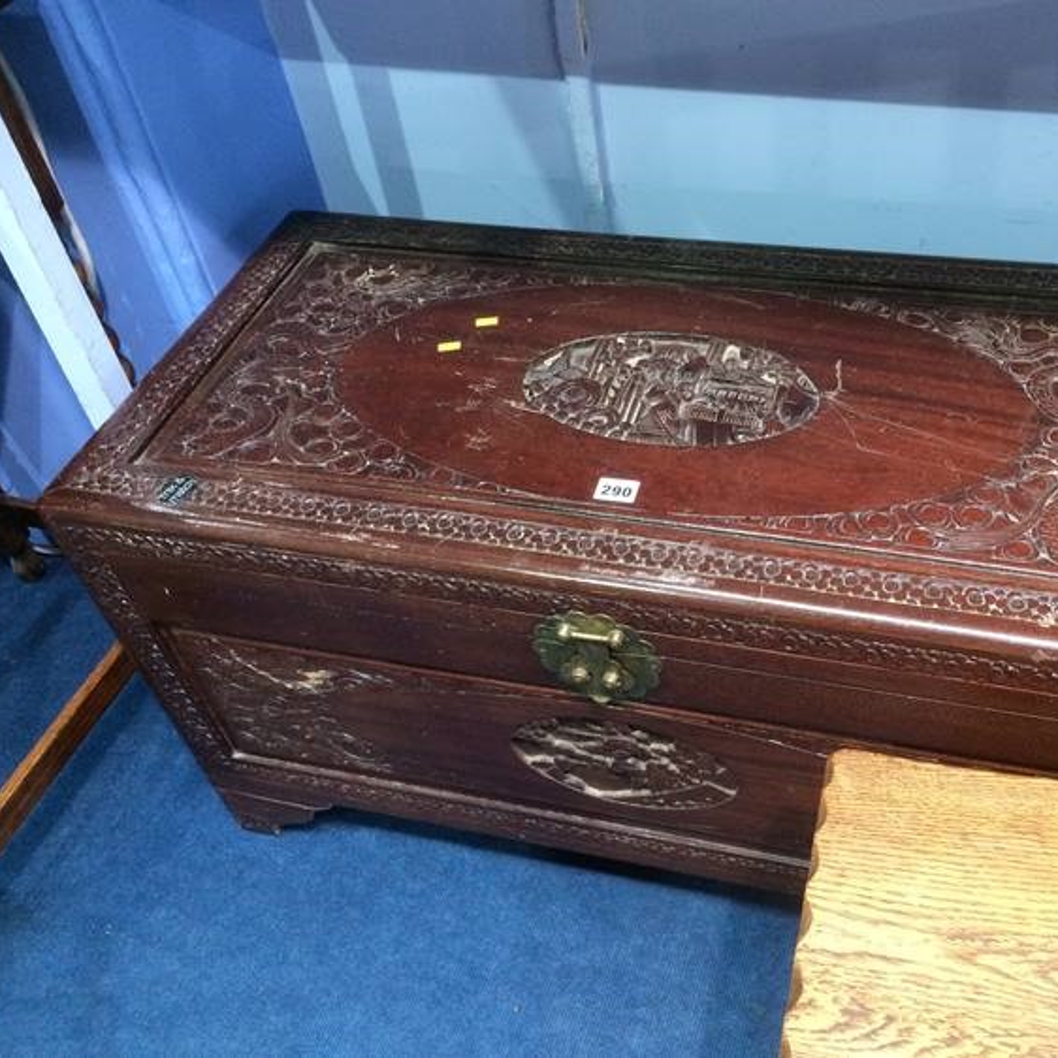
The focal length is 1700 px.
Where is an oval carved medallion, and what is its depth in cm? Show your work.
Position in the image: (671, 388)
Opposite edges: (524, 381), (817, 400)
Apparent size = sqrt((817 - 524)^2 + (400 - 381)^2) = 294 px
True size: about 25.5 cm
Distance = focal length * true size / apparent size = 1700 * 25.5 / 294 = 147.4 cm
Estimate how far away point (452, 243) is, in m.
1.65
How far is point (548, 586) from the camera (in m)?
1.34
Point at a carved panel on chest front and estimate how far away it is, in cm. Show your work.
Position in the image: (624, 763)
Opposite edges: (512, 738), (737, 789)
Apparent size = sqrt((737 - 512)^2 + (789 - 738)^2) = 231 px
True size: about 20.0 cm
Distance = focal length * true size / apparent size = 1700 * 20.0 / 231 = 147.2 cm
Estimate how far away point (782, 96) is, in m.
1.63
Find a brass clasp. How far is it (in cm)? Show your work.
Position in the image: (597, 656)
Opposite edges: (533, 631), (657, 682)
Apparent size = sqrt((657 - 533)^2 + (682 - 631)^2) = 134 px
True size: about 10.8 cm
Distance = focal length * true size / apparent size = 1700 * 10.8 / 134 = 137.0 cm
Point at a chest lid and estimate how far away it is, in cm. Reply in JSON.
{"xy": [725, 432], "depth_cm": 143.3}
